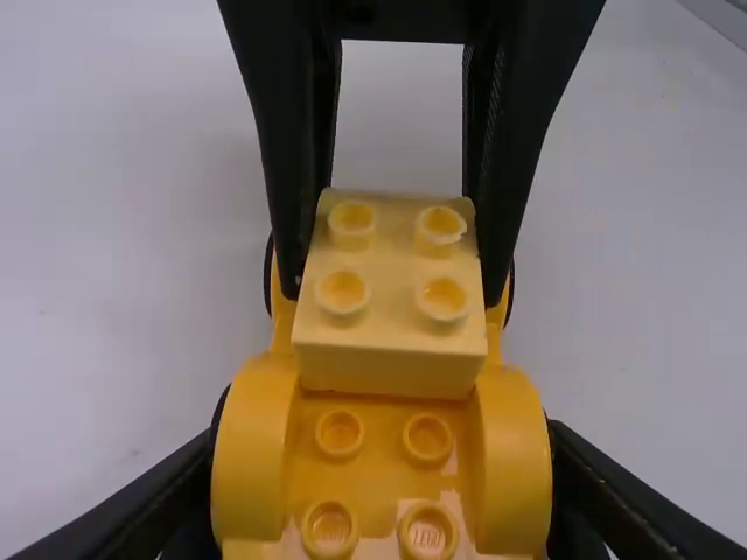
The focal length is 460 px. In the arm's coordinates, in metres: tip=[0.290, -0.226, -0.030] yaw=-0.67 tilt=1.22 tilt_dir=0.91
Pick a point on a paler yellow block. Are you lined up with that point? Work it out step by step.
Paler yellow block: pixel (392, 306)
Spot straight below the gripper: (385, 449)
Gap right in the image ≈ 0.002 m
Gap up in the image ≈ 0.012 m
Image right, in the arm's axes = (cos(yaw), sin(yaw)) = (cos(-0.67), sin(-0.67)) = (0.784, -0.621)
Image up, in the arm's axes = (-sin(yaw), cos(yaw)) = (0.621, 0.784)
Move = gap right * image right + gap up * image up = 0.002 * (0.784, -0.621) + 0.012 * (0.621, 0.784) = (0.009, 0.008) m
New position = tip + move = (0.290, -0.226) + (0.009, 0.008) = (0.299, -0.218) m
Distance to move = sqrt(0.009^2 + 0.008^2) = 0.012 m
Lined up (within 0.02 m)? 0.012 < 0.02, so yes
